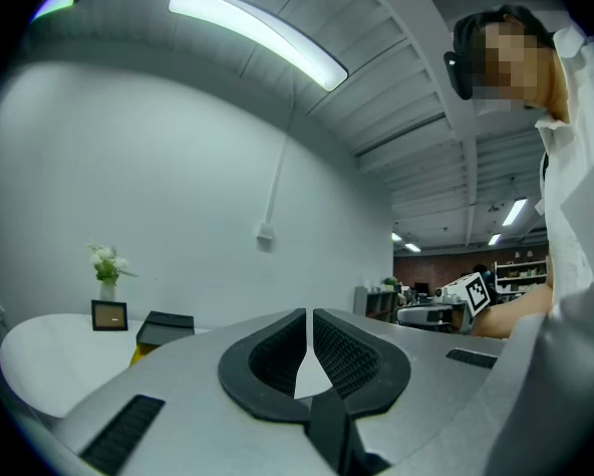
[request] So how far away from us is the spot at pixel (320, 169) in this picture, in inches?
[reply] 49.8 inches
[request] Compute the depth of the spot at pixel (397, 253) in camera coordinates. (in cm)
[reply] 397.8 centimeters
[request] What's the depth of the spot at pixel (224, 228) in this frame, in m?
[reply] 0.798 meters
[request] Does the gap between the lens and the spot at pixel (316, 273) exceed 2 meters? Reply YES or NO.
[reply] NO
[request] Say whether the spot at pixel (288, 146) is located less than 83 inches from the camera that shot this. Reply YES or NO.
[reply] YES
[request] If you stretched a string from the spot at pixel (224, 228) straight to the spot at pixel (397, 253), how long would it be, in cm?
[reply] 468.9 centimeters
